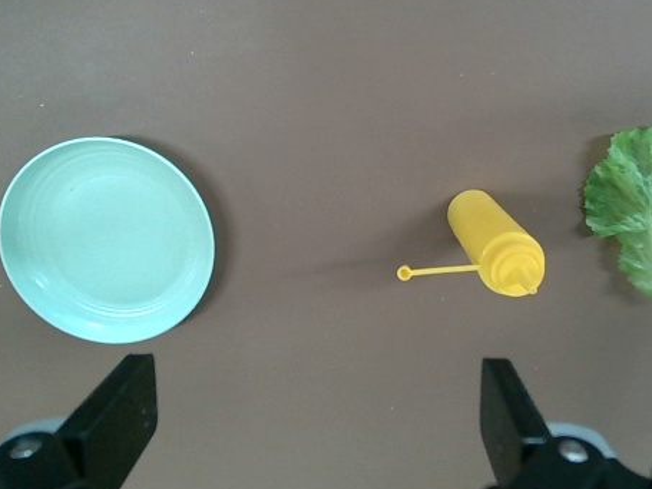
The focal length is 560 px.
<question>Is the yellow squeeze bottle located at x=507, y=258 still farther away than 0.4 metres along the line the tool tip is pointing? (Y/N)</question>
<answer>N</answer>
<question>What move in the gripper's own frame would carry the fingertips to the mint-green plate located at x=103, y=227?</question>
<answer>It's 23.0 centimetres left, 3.8 centimetres down and 36.1 centimetres forward in the gripper's frame.</answer>
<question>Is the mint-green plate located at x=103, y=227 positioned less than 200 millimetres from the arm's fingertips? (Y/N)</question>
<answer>N</answer>
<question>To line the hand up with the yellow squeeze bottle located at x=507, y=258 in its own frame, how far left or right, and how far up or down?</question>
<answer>You'd move 11.5 centimetres right and 2.8 centimetres down.</answer>
